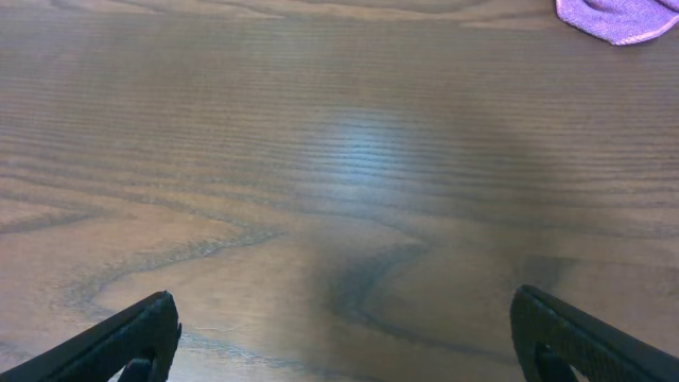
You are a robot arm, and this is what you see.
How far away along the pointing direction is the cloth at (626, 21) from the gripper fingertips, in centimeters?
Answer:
20.2 cm
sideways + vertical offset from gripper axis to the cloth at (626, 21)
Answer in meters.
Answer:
right: 0.207 m, then up: 0.079 m
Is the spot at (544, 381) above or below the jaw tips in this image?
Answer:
below
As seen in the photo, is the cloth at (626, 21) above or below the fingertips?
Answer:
above
